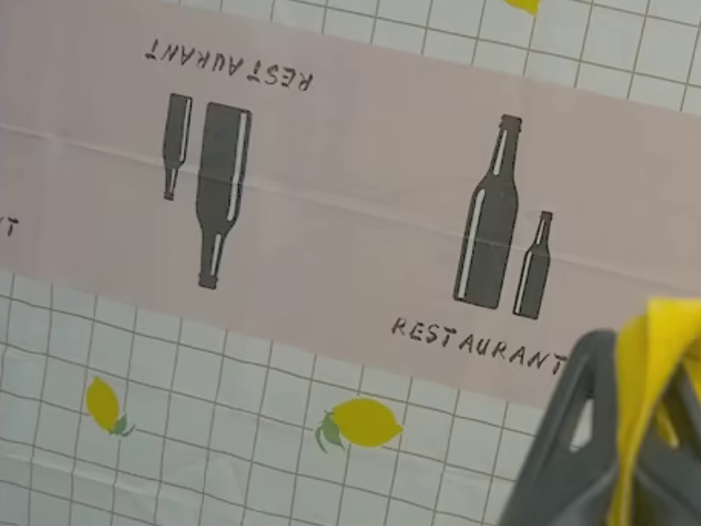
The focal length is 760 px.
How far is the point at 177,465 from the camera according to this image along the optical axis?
0.833 m

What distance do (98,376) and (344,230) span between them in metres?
0.304

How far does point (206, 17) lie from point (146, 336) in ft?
1.026

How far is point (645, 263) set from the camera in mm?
637

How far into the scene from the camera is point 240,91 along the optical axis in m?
0.765

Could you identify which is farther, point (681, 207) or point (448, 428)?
point (448, 428)

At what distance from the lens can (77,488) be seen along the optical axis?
34.76 inches

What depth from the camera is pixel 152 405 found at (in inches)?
32.93

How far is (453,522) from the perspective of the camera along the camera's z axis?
0.723 metres

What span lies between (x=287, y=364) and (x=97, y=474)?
24.9cm

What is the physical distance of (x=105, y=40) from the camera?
812mm

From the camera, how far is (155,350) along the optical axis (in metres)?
0.828

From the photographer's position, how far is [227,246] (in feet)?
2.575

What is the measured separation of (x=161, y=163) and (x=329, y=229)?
0.573 ft

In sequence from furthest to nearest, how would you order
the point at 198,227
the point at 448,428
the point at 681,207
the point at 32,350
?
1. the point at 32,350
2. the point at 198,227
3. the point at 448,428
4. the point at 681,207

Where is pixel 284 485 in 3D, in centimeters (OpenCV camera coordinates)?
(-6.3, 22.1, 78.9)

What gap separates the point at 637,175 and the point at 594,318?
5.35 inches

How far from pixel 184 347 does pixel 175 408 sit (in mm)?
65

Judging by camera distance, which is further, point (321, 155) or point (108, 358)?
point (108, 358)

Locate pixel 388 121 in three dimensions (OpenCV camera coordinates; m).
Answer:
(0.037, -0.130, 0.714)

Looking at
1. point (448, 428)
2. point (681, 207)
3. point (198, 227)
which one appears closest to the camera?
point (681, 207)

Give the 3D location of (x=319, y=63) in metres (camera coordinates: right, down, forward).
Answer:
(-0.024, -0.183, 0.734)
